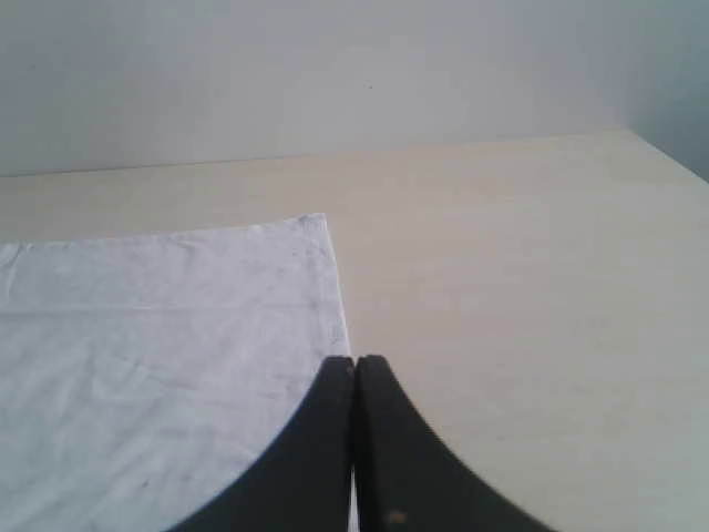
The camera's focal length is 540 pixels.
I'm trying to figure out how much farther back the point at [380, 29] is than the point at [347, 285]. Any idea? Answer: 14.3 centimetres.
how far apart the point at [254, 37] and the point at [380, 29] Answer: 13.6 centimetres.
Which object has the greater depth, the point at [640, 234] or the point at [254, 37]? Answer: The point at [254, 37].
the point at [69, 29] further from lens than the point at [343, 488]
Answer yes or no. Answer: Yes.
